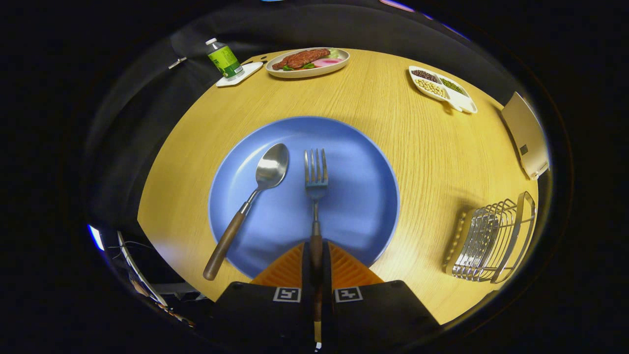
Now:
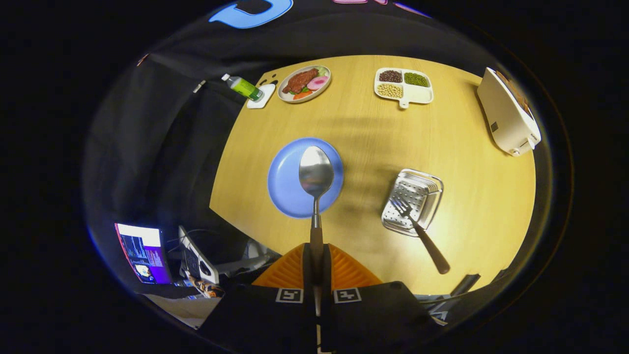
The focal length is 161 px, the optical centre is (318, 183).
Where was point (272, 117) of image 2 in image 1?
[247, 95]
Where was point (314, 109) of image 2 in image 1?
[319, 88]
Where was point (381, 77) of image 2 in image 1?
[416, 74]
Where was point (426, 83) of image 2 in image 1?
[464, 93]
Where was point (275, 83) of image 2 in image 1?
[263, 62]
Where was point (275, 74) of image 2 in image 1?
[266, 56]
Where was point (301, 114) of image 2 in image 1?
[296, 93]
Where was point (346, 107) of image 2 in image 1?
[375, 93]
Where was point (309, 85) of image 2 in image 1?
[316, 63]
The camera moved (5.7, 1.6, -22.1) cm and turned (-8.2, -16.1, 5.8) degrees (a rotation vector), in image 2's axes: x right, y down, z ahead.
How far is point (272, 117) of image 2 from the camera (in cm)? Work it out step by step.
Match in image 1: (247, 95)
Lens distortion: too large to triangulate
Depth ≈ 50.0 cm
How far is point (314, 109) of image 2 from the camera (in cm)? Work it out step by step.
Match in image 1: (319, 88)
Lens distortion: too large to triangulate
Depth ≈ 42.9 cm
